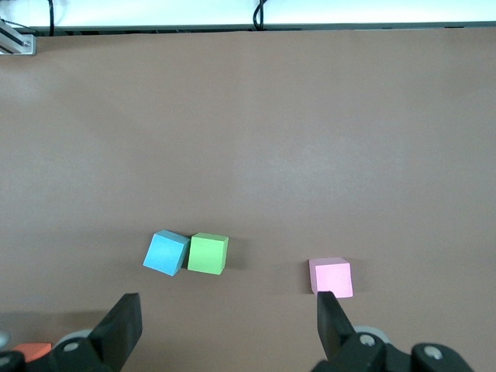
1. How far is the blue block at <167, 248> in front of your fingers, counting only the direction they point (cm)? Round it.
37 centimeters in the pointing direction.
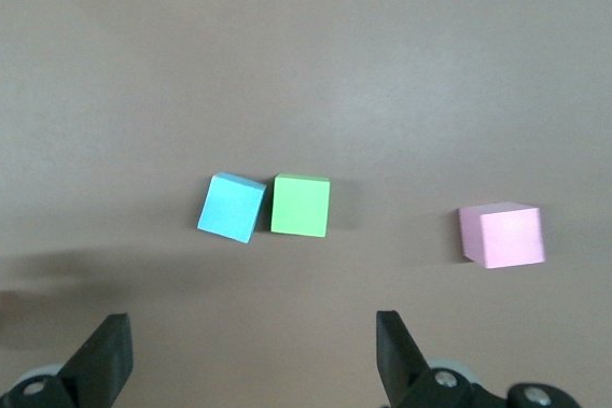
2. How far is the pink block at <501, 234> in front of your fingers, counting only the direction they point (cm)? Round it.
28 centimeters in the pointing direction.
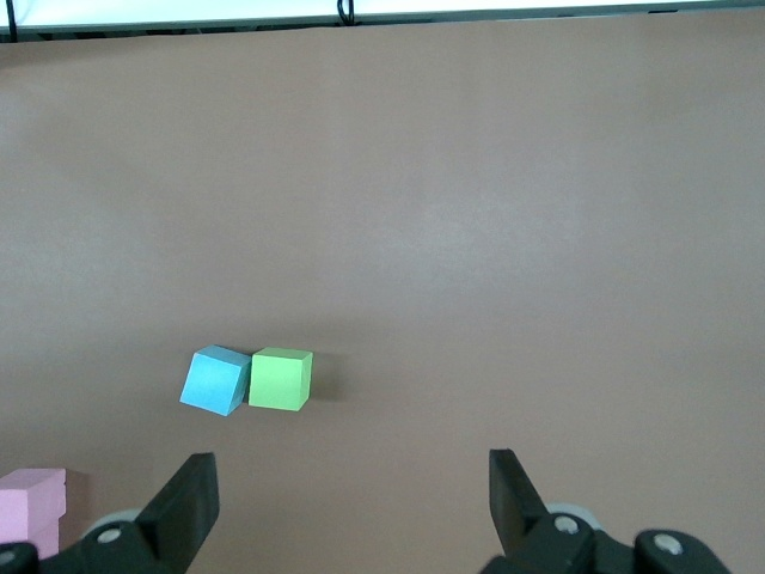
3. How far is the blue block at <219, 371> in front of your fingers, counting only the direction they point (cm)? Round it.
37 centimeters in the pointing direction.
